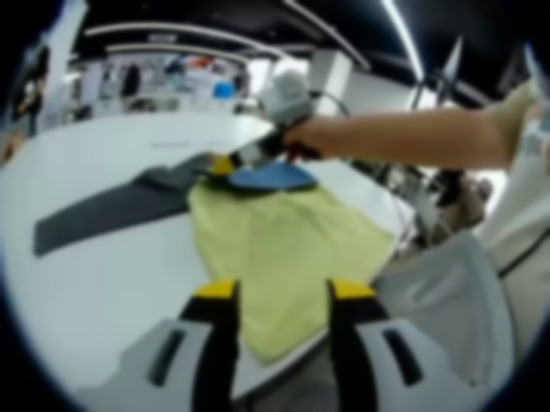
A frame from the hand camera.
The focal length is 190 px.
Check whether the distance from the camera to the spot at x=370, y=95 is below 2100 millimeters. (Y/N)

N.

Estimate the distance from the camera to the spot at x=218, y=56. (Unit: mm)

4685

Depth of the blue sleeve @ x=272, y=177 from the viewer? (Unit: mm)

420

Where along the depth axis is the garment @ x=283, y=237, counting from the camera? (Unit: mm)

276

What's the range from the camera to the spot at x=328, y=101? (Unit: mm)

3917

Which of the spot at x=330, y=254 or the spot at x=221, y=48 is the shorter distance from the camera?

spot at x=330, y=254

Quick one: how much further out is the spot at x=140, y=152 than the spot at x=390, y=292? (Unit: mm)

170

